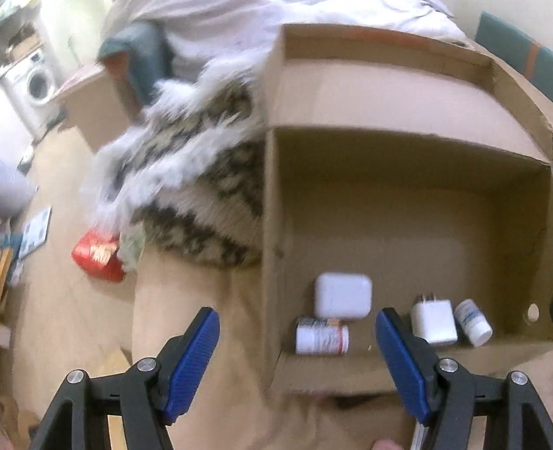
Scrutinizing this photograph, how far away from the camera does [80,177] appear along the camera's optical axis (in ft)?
3.90

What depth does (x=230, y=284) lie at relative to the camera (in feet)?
0.92

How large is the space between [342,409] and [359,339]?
0.236 ft

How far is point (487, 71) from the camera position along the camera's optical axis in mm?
236

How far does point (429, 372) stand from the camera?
0.06 metres

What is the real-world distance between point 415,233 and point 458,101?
15.3 cm

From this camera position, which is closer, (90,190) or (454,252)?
(454,252)

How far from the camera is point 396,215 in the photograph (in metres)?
0.26

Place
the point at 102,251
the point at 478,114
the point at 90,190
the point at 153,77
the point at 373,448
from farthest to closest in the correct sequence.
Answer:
the point at 102,251 > the point at 153,77 > the point at 90,190 > the point at 478,114 > the point at 373,448

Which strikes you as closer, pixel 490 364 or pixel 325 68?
pixel 490 364

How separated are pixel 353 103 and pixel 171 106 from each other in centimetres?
22.4

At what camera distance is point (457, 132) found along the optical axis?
0.17 m

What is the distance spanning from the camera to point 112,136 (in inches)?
28.06

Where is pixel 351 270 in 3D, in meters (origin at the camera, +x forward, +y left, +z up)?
(0.256, -0.074, -0.045)

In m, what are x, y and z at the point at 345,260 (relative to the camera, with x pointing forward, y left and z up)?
(0.259, -0.069, -0.036)

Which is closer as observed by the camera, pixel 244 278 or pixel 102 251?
pixel 244 278

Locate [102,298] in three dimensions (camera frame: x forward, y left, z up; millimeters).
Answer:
(773, 618, -247)

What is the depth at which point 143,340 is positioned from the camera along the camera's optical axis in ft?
0.84

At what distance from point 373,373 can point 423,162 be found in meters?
0.18

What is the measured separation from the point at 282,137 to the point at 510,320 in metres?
0.32

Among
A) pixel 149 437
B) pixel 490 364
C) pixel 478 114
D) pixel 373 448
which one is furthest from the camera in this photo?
pixel 478 114

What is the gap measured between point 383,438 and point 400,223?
21.9 cm

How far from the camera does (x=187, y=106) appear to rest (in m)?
0.28
